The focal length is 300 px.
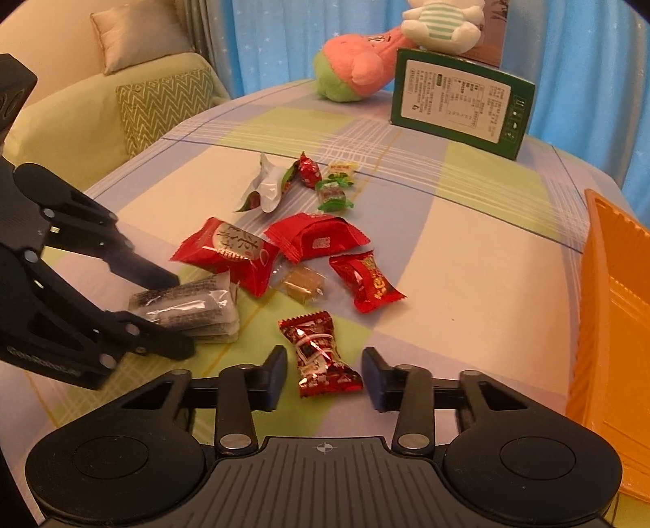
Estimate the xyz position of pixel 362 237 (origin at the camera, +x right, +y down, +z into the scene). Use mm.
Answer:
(29, -33, 225)

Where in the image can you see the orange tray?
[609, 305]

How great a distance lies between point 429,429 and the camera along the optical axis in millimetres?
61

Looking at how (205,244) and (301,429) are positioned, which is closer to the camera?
(301,429)

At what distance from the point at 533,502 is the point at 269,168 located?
29.9 centimetres

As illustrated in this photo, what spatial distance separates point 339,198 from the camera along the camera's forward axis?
0.845 ft

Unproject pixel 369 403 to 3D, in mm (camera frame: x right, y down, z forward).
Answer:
(25, 66, 154)

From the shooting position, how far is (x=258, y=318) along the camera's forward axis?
191 mm

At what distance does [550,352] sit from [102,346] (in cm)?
26.5

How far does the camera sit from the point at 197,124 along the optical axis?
1.412 feet

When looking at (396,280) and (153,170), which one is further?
(153,170)

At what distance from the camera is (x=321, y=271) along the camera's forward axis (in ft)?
0.71

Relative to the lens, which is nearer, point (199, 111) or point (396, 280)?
point (396, 280)

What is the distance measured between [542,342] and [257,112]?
511mm

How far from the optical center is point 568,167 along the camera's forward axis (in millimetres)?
387

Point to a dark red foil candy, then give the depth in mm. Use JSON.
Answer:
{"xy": [320, 353], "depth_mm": 157}

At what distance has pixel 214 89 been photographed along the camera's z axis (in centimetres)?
113.6

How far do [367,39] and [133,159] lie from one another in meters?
0.46

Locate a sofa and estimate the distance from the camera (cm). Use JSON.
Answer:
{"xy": [101, 109], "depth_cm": 80.3}

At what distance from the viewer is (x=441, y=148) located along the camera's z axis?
36.5cm
